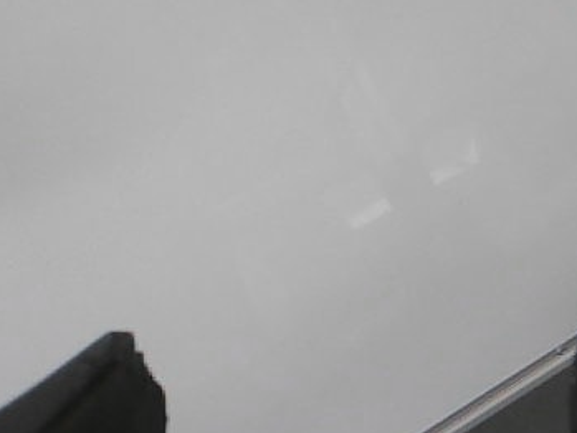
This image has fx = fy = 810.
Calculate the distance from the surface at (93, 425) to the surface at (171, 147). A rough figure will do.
Approx. 228 mm
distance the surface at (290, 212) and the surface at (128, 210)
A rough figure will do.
Approx. 66 mm
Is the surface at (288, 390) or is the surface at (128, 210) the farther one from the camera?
The surface at (288, 390)
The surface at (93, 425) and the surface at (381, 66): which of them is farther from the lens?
The surface at (381, 66)
